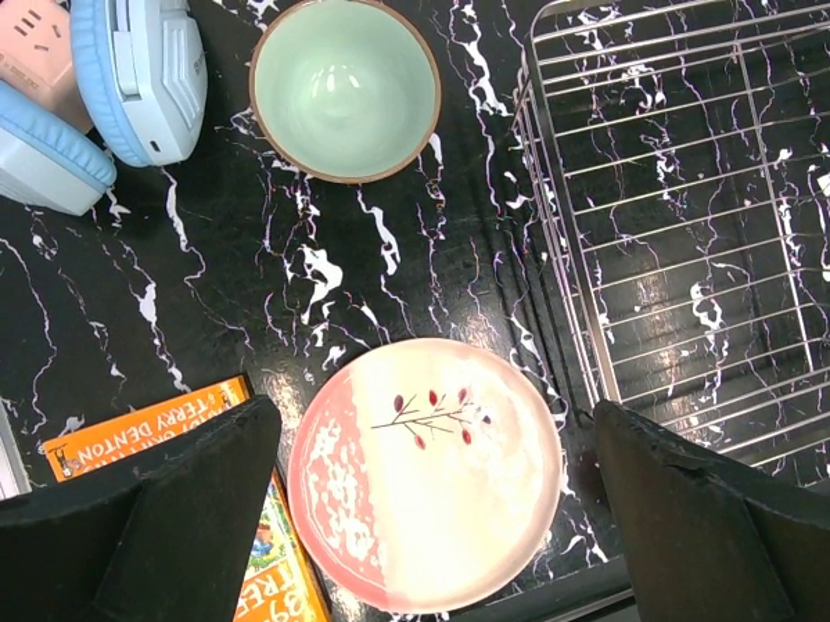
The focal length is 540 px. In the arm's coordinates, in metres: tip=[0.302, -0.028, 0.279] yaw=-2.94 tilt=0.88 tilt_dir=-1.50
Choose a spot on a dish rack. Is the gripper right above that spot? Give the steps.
Dish rack: at (703, 141)
Going straight down, the gripper lands at: (386, 365)
Error right in the picture ≈ 0.262 m
Error up in the picture ≈ 0.190 m
Picture right, in the arm's axes = (cos(yaw), sin(yaw)) = (cos(-2.94), sin(-2.94)) = (-0.980, -0.200)
Picture up, in the arm's axes = (-sin(yaw), cos(yaw)) = (0.200, -0.980)
Move = error right × picture right + error up × picture up = 0.262 × (-0.980, -0.200) + 0.190 × (0.200, -0.980) = (-0.219, -0.239) m
Target = tip + move = (0.302, -0.028) + (-0.219, -0.239) = (0.083, -0.267) m
Length of the move = √((-0.219)² + (-0.239)²) = 0.324 m
Lined up (within 0.02 m)? 0.324 ≥ 0.02, so no
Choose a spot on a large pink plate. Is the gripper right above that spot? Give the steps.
Large pink plate: at (426, 457)
Going straight down, the gripper lands at: (386, 365)
Error right in the picture ≈ 0.031 m
Error up in the picture ≈ -0.070 m
Picture right, in the arm's axes = (cos(yaw), sin(yaw)) = (cos(-2.94), sin(-2.94)) = (-0.980, -0.200)
Picture up, in the arm's axes = (-sin(yaw), cos(yaw)) = (0.200, -0.980)
Move = error right × picture right + error up × picture up = 0.031 × (-0.980, -0.200) + (-0.070) × (0.200, -0.980) = (-0.044, 0.062) m
Target = tip + move = (0.302, -0.028) + (-0.044, 0.062) = (0.258, 0.034) m
Length of the move = √((-0.044)² + 0.062²) = 0.076 m
Lined up (within 0.02 m)? 0.076 ≥ 0.02, so no
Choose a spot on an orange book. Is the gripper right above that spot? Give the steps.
Orange book: at (281, 615)
Going straight down, the gripper lands at: (386, 365)
Error right in the picture ≈ -0.073 m
Error up in the picture ≈ -0.178 m
Picture right, in the arm's axes = (cos(yaw), sin(yaw)) = (cos(-2.94), sin(-2.94)) = (-0.980, -0.200)
Picture up, in the arm's axes = (-sin(yaw), cos(yaw)) = (0.200, -0.980)
Move = error right × picture right + error up × picture up = -0.073 × (-0.980, -0.200) + (-0.178) × (0.200, -0.980) = (0.036, 0.189) m
Target = tip + move = (0.302, -0.028) + (0.036, 0.189) = (0.338, 0.161) m
Length of the move = √(0.036² + 0.189²) = 0.192 m
Lined up (within 0.02 m)? 0.192 ≥ 0.02, so no
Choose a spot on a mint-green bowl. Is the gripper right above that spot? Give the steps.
Mint-green bowl: at (342, 76)
Going straight down, the gripper lands at: (386, 365)
Error right in the picture ≈ -0.035 m
Error up in the picture ≈ 0.200 m
Picture right, in the arm's axes = (cos(yaw), sin(yaw)) = (cos(-2.94), sin(-2.94)) = (-0.980, -0.200)
Picture up, in the arm's axes = (-sin(yaw), cos(yaw)) = (0.200, -0.980)
Move = error right × picture right + error up × picture up = -0.035 × (-0.980, -0.200) + 0.200 × (0.200, -0.980) = (0.074, -0.189) m
Target = tip + move = (0.302, -0.028) + (0.074, -0.189) = (0.376, -0.217) m
Length of the move = √(0.074² + (-0.189)²) = 0.203 m
Lined up (within 0.02 m)? 0.203 ≥ 0.02, so no
